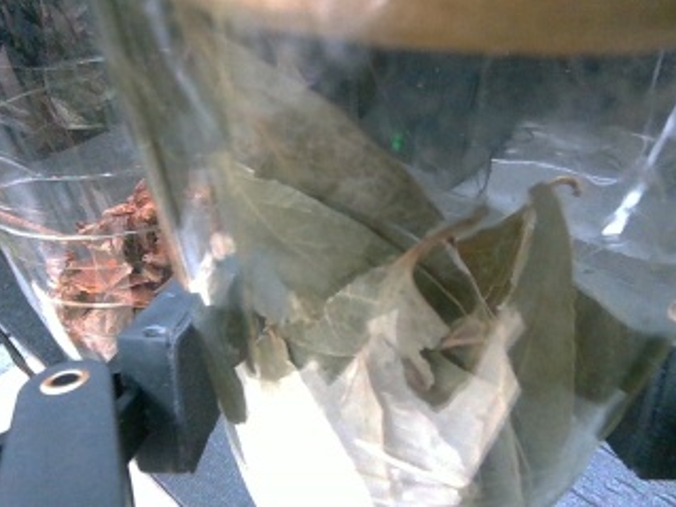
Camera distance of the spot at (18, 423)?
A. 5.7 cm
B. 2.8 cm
A

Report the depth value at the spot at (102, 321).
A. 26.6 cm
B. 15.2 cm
B

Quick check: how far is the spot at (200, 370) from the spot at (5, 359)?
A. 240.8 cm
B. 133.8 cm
B

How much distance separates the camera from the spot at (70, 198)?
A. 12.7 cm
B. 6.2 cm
A

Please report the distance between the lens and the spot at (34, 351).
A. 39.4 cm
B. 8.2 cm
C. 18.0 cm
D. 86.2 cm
C

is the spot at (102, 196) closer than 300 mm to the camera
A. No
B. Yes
B

